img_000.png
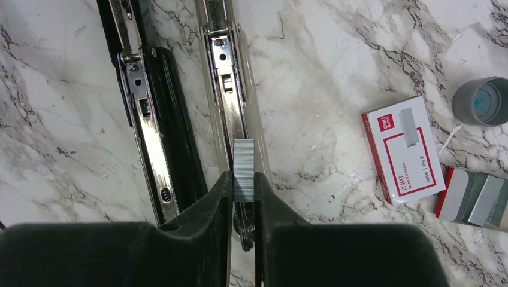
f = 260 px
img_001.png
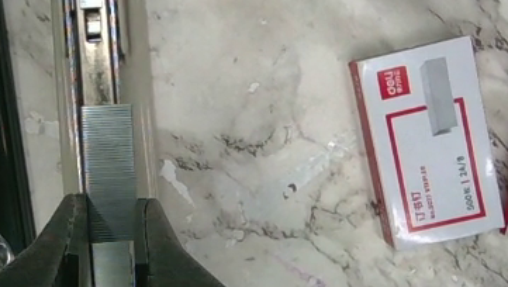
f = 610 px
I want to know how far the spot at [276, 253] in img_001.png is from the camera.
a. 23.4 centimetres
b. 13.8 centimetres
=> a.
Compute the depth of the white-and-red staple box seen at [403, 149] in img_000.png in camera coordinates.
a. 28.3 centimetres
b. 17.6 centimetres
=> b.
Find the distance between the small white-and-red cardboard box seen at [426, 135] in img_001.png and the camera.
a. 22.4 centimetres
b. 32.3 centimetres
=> a.
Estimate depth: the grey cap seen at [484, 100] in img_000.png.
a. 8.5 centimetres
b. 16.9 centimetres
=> b.
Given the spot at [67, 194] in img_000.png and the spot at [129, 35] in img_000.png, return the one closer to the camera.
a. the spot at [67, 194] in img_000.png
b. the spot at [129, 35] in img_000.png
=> b.
